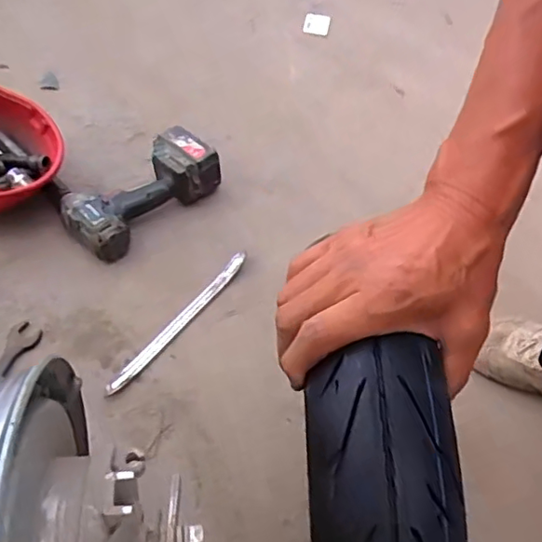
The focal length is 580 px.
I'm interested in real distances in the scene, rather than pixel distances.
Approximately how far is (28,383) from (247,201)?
0.648 metres

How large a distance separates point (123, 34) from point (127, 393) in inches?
43.43

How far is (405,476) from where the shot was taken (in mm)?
302

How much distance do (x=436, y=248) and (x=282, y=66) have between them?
98.9 centimetres

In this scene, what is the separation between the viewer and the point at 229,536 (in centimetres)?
62.6

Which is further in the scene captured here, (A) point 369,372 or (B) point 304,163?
(B) point 304,163

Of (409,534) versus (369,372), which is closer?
(409,534)

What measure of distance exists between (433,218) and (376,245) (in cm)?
4.0

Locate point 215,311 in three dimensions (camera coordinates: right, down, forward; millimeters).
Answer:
(-78, 57, 809)

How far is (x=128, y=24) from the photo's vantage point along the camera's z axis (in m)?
1.482

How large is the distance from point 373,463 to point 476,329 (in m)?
0.105

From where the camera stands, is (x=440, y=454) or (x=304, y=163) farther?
(x=304, y=163)

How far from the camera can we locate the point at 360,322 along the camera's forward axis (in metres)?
0.324

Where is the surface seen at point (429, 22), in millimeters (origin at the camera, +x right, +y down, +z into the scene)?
(372, -581, 1348)

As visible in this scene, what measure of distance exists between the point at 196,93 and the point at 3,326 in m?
0.572

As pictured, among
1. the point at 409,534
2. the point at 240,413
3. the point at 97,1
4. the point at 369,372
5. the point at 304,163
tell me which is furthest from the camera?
the point at 97,1

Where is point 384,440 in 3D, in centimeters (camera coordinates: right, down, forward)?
(6.1, 9.1, 30.9)

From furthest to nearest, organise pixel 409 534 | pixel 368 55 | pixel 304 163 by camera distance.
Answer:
1. pixel 368 55
2. pixel 304 163
3. pixel 409 534

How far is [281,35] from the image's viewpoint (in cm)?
131.5

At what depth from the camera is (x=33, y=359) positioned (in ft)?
2.443

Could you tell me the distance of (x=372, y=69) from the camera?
1.242 meters

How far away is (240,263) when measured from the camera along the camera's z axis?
2.798 ft

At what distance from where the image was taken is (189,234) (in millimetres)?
901
